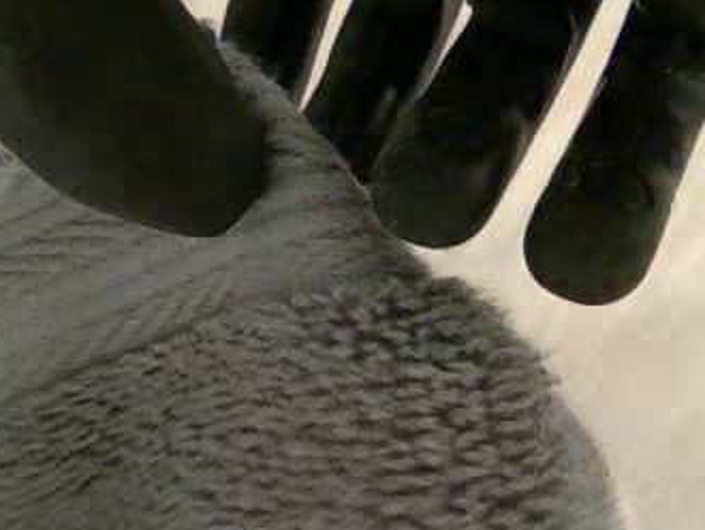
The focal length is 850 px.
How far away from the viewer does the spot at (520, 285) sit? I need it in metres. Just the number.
0.586
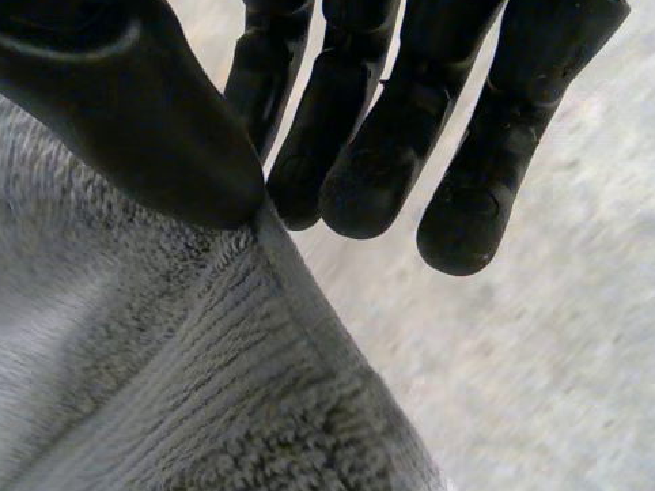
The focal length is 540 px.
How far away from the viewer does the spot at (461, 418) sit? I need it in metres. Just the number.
0.643
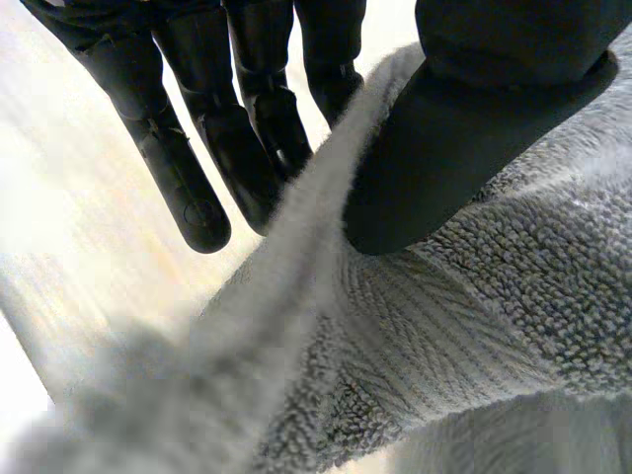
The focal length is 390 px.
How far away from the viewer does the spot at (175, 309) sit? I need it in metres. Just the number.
0.536
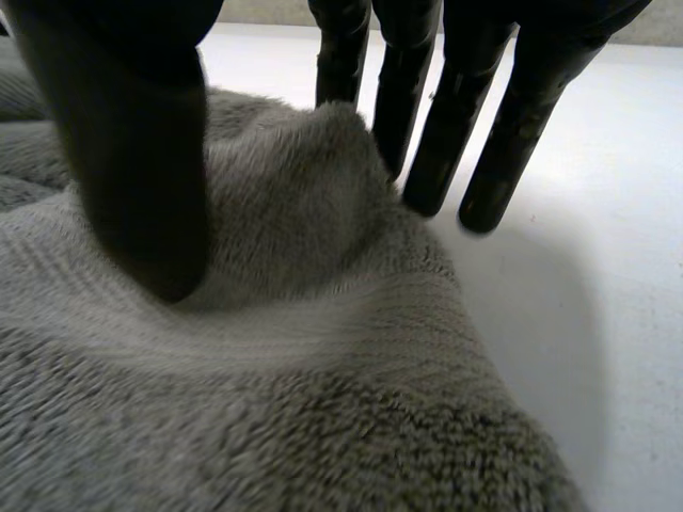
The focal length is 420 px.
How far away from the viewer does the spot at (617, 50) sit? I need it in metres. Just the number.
0.496
